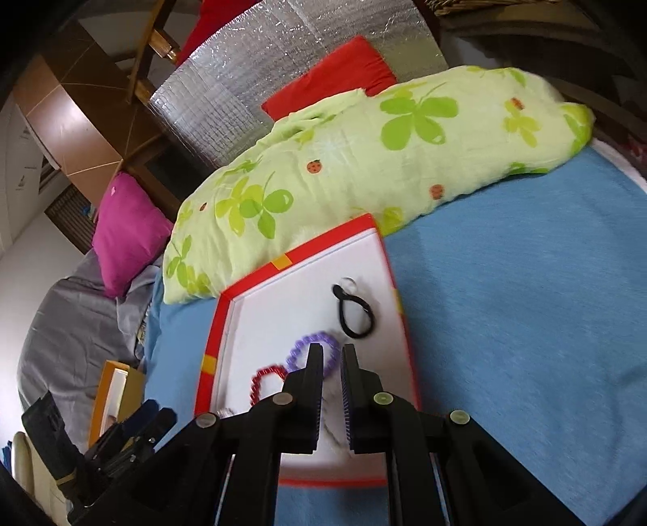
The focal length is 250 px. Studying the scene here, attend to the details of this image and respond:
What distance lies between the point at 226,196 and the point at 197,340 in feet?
0.857

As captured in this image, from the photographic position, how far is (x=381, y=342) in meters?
0.213

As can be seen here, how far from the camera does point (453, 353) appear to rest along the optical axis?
17.6 centimetres

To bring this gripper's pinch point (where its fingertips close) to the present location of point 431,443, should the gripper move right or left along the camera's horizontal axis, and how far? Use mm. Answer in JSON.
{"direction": "right", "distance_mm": 33}

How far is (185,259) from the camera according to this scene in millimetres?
393

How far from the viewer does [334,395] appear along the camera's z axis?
20.4 centimetres

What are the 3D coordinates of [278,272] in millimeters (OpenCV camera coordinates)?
(-72, -18, 350)

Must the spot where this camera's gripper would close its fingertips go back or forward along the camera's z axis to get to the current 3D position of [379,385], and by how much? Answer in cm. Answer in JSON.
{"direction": "back", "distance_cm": 3.9}

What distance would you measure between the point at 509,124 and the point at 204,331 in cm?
55.9

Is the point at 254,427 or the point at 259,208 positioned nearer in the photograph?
the point at 254,427

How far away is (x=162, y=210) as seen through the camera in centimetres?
72.1

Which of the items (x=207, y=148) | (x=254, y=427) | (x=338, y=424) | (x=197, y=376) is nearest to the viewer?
(x=254, y=427)

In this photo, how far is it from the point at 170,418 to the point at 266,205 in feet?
0.913

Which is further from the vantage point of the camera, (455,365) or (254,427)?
(455,365)

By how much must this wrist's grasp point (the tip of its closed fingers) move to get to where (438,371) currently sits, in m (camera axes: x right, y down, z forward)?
(0.086, 0.031, 0.045)

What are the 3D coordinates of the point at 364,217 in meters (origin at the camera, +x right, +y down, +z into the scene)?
(0.043, -0.080, 0.283)

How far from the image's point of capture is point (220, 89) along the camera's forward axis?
61.0 centimetres

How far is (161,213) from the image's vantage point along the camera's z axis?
2.173ft

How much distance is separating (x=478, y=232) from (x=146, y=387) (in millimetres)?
695

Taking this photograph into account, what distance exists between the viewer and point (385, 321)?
0.729 feet

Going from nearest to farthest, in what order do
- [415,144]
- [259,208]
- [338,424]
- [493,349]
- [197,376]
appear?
[493,349] < [338,424] < [415,144] < [259,208] < [197,376]

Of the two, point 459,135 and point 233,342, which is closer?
point 459,135

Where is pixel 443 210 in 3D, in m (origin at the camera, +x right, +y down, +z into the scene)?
(0.138, -0.090, 0.264)

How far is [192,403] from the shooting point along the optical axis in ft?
1.032

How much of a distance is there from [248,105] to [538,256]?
92.9 cm

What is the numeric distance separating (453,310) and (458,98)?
0.241 metres

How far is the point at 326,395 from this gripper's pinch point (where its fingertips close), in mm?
100
